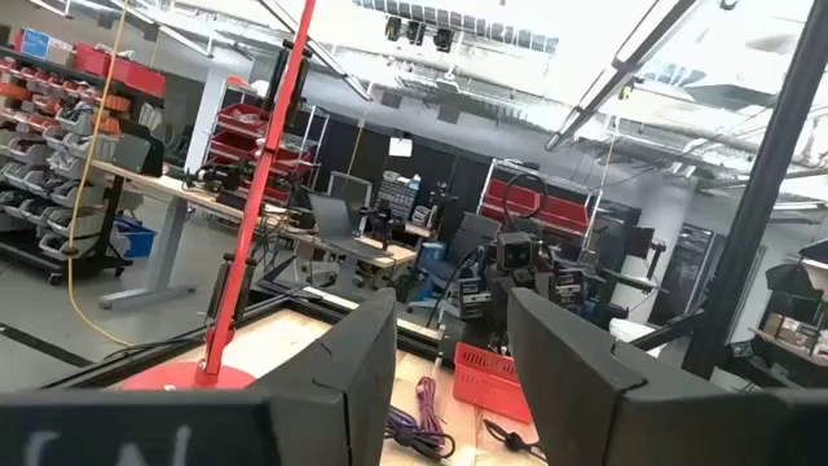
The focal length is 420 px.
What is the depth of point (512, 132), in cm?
507.2
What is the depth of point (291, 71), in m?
0.435
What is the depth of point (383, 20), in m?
4.504
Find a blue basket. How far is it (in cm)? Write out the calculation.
Pixel: (142, 234)
Edge pixels: (135, 221), (135, 258)
Apparent size = 258 - 221 = 37 px
True size ≈ 29.5 cm
Distance = focal length * true size / apparent size = 420 * 29.5 / 37 = 334.9 cm
